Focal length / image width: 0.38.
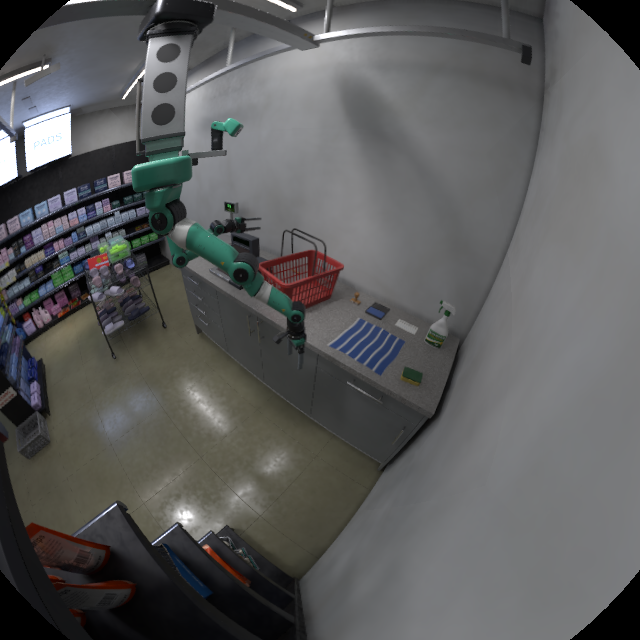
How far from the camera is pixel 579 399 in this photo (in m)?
0.150

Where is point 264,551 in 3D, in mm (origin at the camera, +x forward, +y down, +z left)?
(987, 1407, 337)

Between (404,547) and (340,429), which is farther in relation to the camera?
(340,429)

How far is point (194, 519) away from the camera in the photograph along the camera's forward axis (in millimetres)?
1062

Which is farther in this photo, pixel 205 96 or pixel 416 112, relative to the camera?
pixel 205 96

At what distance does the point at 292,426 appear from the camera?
1.749m

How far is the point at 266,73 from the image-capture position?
110.9 cm

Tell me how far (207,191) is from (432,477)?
9.241 feet

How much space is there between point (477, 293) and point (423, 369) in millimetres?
522

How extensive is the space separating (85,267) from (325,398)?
3.036 m

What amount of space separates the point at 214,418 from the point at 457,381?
1708 millimetres

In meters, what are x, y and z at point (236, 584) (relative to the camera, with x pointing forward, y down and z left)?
(0.326, 0.665, 0.210)

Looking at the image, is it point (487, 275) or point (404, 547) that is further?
point (487, 275)

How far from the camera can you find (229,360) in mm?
2197

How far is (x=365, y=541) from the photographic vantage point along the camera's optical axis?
0.592m

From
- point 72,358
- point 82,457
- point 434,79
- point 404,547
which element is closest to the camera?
point 404,547

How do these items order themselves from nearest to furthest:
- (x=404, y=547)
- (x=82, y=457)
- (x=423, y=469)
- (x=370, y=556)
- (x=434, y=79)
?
(x=404, y=547), (x=370, y=556), (x=423, y=469), (x=434, y=79), (x=82, y=457)

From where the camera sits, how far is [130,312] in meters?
2.166

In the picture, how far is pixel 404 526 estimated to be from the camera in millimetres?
427

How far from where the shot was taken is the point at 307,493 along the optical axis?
134.3 cm

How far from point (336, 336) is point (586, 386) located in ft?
3.672

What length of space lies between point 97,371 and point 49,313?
196.9 centimetres

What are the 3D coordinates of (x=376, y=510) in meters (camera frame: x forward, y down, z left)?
(0.819, 0.827, -0.245)
